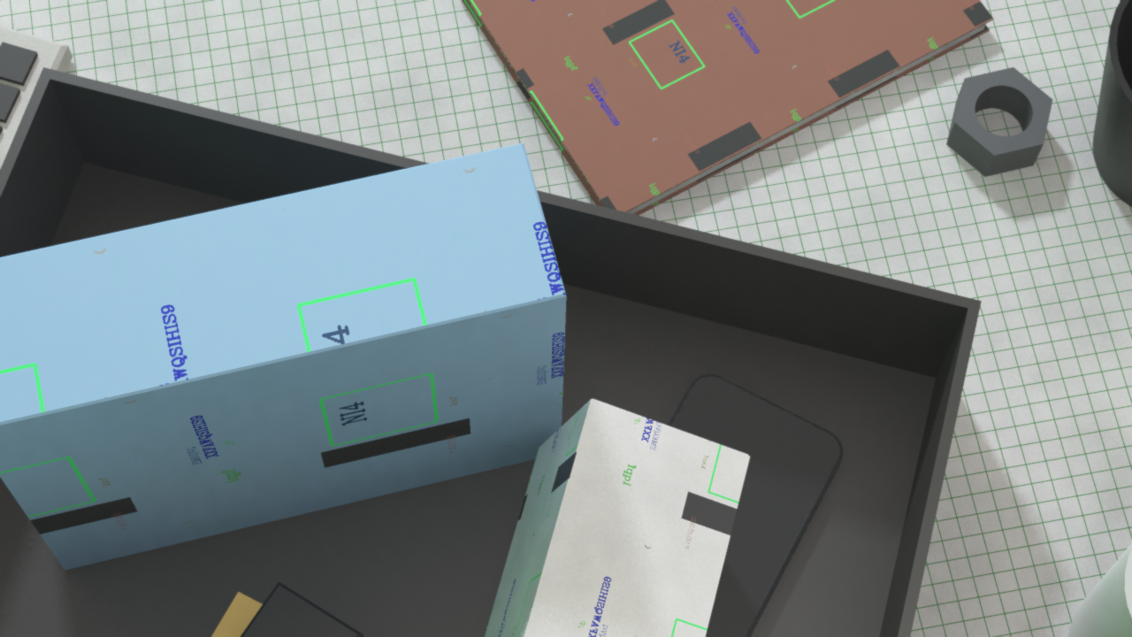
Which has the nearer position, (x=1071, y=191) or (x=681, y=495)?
(x=681, y=495)

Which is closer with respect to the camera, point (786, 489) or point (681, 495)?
point (681, 495)

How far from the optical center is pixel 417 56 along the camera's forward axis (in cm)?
94.9

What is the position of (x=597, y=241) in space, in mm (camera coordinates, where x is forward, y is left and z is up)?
(857, -12, 31)

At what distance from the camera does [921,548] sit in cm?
78.5

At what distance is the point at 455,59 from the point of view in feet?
3.11

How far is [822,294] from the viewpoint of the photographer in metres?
0.85

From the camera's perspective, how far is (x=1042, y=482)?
875mm

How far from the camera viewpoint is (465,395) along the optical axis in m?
0.79

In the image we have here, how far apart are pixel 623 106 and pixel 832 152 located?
93 mm

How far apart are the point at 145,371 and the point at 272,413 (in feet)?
0.19

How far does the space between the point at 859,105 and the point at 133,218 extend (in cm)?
31.6

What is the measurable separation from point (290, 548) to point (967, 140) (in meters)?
0.33

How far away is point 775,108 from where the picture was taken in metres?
0.93

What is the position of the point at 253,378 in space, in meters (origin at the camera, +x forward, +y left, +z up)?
(0.725, 0.105, -0.020)

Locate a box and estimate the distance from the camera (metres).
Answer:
(279,356), 0.718 metres

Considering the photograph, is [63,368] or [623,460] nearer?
[63,368]

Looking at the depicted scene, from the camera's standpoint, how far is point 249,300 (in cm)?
72.6
